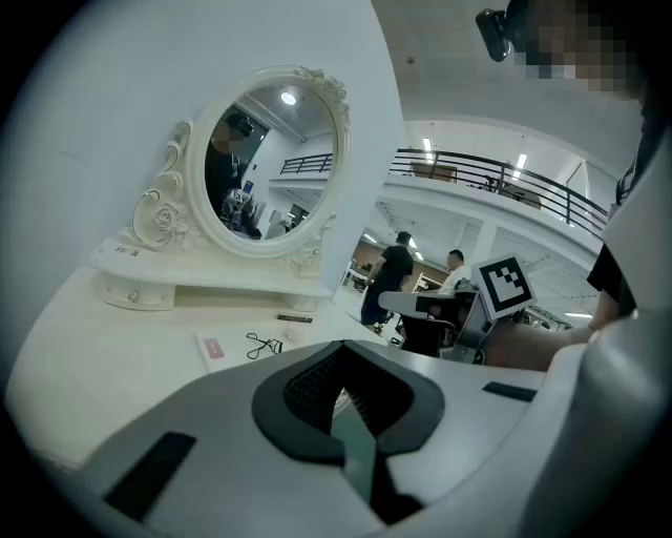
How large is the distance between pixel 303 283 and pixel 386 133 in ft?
3.16

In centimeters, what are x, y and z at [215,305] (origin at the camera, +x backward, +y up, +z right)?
(-38.0, -11.0, -34.6)

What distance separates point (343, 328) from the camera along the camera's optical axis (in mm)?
613

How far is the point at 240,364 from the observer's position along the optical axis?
25.3 cm

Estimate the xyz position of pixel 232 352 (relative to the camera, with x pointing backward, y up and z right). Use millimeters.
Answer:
(-269, -177, -216)

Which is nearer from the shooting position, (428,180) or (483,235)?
(483,235)

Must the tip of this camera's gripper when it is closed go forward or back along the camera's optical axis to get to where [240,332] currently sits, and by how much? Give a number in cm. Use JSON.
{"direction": "forward", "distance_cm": 22.8}

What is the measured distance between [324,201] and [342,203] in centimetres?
10.4

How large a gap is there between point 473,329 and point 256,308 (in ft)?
1.76

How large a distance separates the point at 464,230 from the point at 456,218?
2.518ft

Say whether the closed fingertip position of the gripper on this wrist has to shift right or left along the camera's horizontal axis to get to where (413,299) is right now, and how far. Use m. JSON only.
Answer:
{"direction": "right", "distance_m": 0.085}

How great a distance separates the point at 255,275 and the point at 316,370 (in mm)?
500

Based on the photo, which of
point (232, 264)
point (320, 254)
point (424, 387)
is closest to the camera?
point (424, 387)

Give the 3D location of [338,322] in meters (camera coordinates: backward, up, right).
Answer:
(-0.654, -0.236, 0.004)

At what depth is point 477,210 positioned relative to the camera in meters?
1.94

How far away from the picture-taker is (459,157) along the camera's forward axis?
223.6cm

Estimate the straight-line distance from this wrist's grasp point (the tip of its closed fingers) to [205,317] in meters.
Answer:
0.40

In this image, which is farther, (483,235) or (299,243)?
(483,235)

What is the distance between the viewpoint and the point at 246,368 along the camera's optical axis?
0.220ft

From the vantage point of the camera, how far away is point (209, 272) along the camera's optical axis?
0.35m

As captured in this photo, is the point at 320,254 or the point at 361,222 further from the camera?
the point at 361,222

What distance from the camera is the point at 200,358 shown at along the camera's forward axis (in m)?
0.21

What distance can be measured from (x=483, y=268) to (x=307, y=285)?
0.59m

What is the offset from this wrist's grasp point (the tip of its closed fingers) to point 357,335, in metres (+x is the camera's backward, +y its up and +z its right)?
(-0.488, -0.221, 0.070)

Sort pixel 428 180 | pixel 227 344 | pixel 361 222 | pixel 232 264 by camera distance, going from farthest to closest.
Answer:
pixel 428 180 → pixel 361 222 → pixel 232 264 → pixel 227 344

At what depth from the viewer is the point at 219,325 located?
0.32 m

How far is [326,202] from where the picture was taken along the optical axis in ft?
2.10
